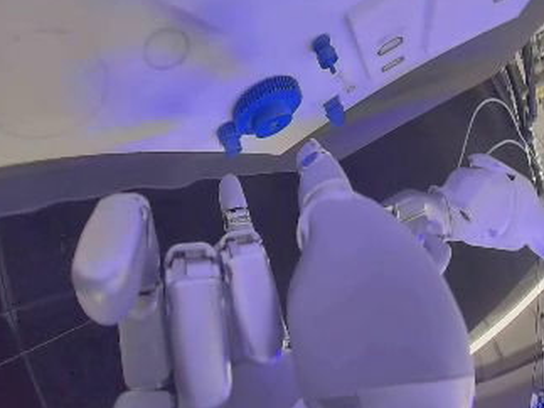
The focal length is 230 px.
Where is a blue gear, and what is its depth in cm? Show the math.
Location: (268, 107)
Edge pixels: (235, 120), (300, 94)
Span in pixels = √((300 - 235)² + (120 - 94)²) = 70 px
True span ≈ 5.5 cm
Depth = focal length · true span / span in pixels = 230 · 5.5 / 70 = 18.1 cm
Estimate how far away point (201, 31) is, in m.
0.09
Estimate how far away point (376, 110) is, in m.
0.37
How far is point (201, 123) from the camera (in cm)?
16.9
